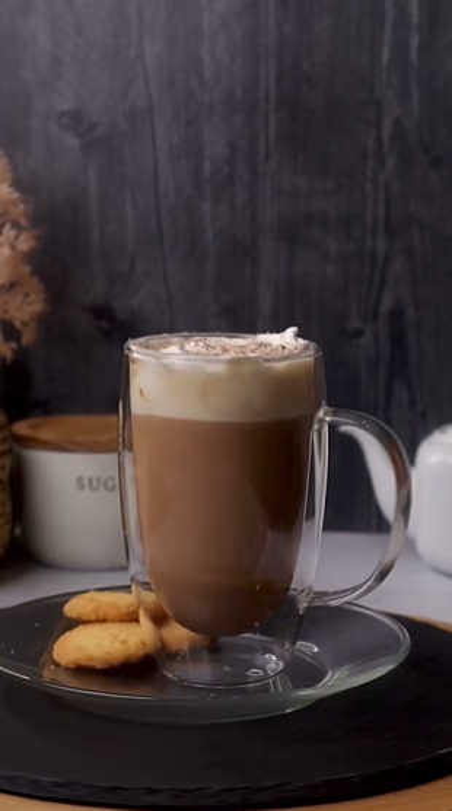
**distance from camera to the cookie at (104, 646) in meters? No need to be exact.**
0.67 metres

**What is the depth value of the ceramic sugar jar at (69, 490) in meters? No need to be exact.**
0.88 metres

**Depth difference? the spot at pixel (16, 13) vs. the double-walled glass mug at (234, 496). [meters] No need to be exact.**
0.27 metres

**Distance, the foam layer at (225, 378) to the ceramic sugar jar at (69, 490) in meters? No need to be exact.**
0.24 metres

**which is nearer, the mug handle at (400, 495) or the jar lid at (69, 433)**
the mug handle

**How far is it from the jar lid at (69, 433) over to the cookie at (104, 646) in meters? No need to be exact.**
0.25 metres

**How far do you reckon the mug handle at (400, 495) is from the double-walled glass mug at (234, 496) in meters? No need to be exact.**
0.07 metres

